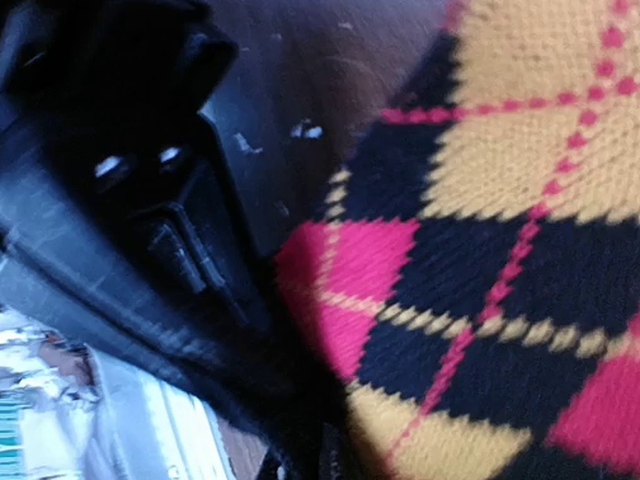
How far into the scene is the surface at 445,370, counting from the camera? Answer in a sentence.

Along the camera's viewing axis, the surface at 445,370 is 6.7 centimetres out.

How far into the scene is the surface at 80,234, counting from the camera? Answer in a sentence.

Along the camera's viewing axis, the surface at 80,234 is 7.3 centimetres out.

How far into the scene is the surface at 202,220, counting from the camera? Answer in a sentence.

Along the camera's viewing axis, the surface at 202,220 is 11.0 centimetres out.

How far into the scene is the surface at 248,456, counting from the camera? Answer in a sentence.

Along the camera's viewing axis, the surface at 248,456 is 15.6 centimetres out.

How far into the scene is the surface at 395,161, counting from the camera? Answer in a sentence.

Along the camera's viewing axis, the surface at 395,161 is 7.3 centimetres out.

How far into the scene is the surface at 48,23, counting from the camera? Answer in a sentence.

Along the camera's viewing axis, the surface at 48,23 is 6.8 centimetres out.

